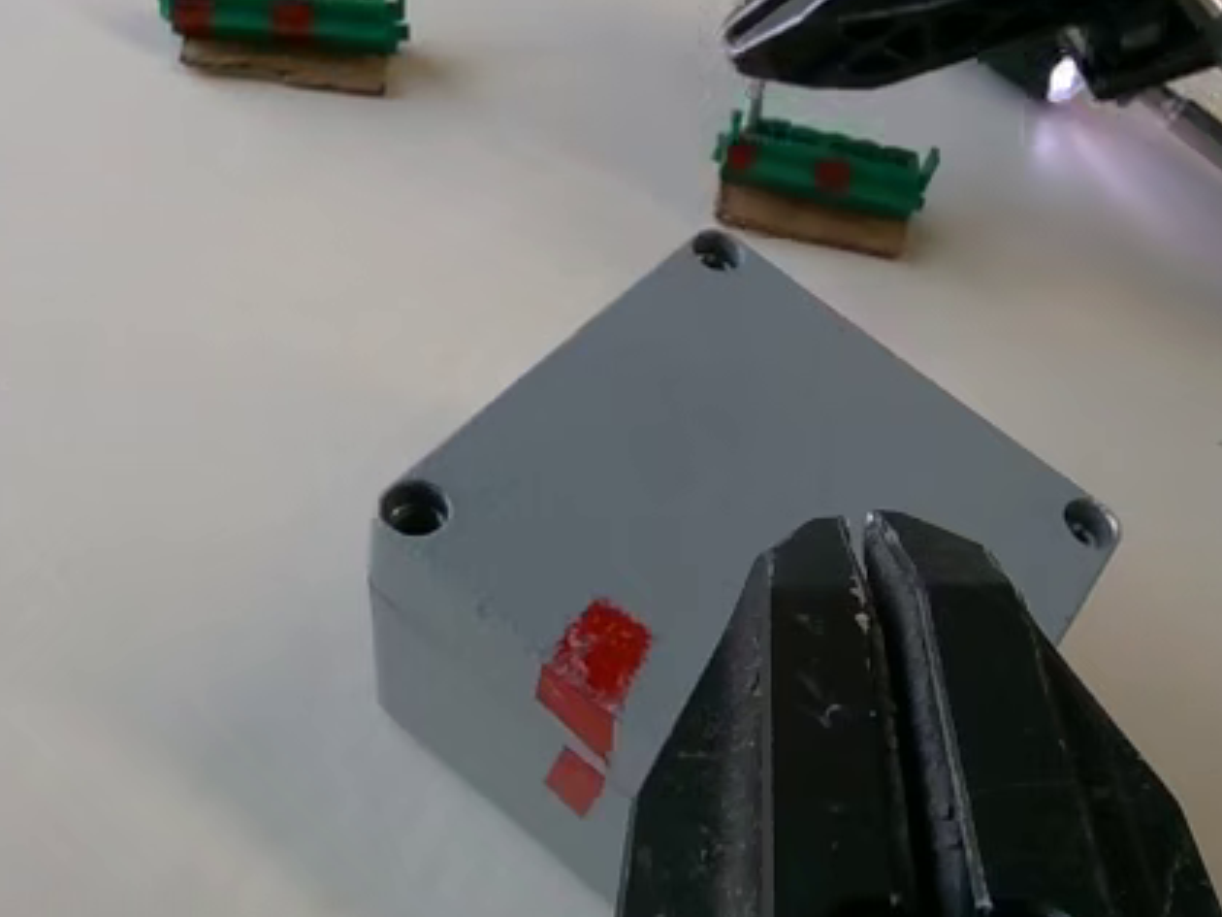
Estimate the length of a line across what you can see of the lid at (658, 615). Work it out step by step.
Real span: about 9.0 cm
Edges: (463, 775), (936, 388)
Span in pixels = sqrt((936 - 463)^2 + (775 - 388)^2) = 611 px
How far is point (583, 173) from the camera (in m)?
0.26
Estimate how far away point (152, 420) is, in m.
0.20
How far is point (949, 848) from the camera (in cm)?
6.1
